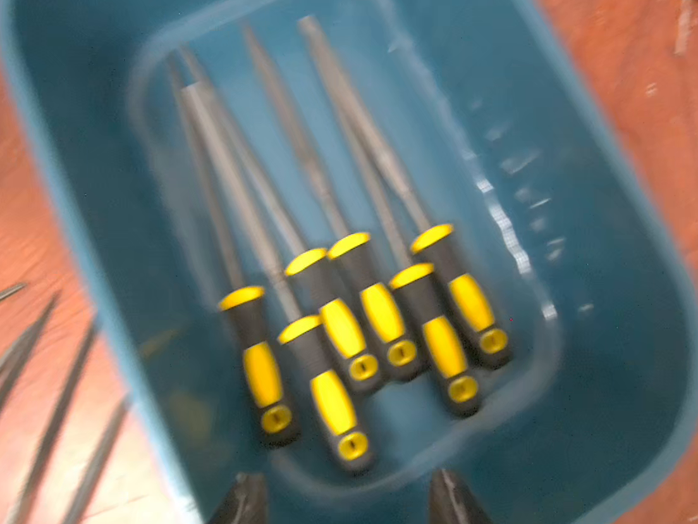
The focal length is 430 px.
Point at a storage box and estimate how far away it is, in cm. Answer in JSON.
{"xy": [79, 82], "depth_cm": 17.1}
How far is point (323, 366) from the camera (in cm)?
17.4
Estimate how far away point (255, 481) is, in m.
0.088
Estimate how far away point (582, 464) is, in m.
0.139
